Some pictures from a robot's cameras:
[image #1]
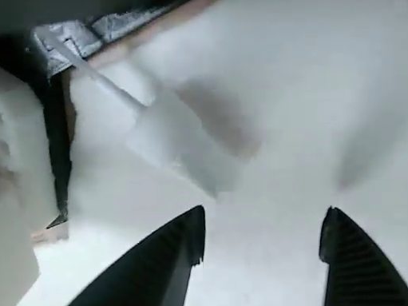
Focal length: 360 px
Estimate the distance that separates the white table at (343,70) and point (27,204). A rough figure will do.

13 centimetres

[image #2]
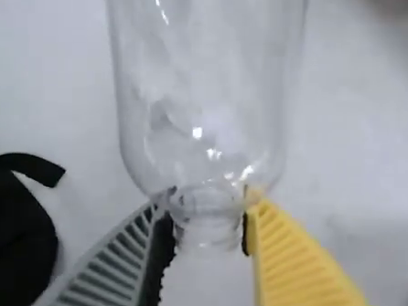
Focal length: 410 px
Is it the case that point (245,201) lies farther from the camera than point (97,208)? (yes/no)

No

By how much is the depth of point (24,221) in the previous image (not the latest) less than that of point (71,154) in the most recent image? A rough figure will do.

21 centimetres

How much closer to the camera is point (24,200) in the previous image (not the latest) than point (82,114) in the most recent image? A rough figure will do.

20 centimetres

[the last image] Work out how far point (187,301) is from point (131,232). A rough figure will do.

22 centimetres

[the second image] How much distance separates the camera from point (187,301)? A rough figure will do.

31 centimetres

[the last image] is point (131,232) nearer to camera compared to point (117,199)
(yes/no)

Yes

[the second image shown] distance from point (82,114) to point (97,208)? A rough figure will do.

8 centimetres

